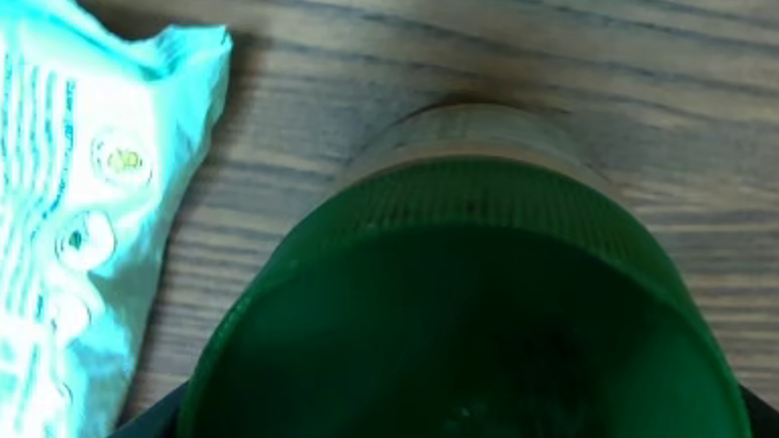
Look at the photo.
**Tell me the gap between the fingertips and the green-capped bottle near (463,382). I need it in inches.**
1.0 inches

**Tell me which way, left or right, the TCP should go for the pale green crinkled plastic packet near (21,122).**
left

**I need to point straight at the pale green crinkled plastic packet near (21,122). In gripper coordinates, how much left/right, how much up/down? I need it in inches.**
3.4 inches left, 1.1 inches up

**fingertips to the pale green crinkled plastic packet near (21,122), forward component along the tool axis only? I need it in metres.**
0.043 metres

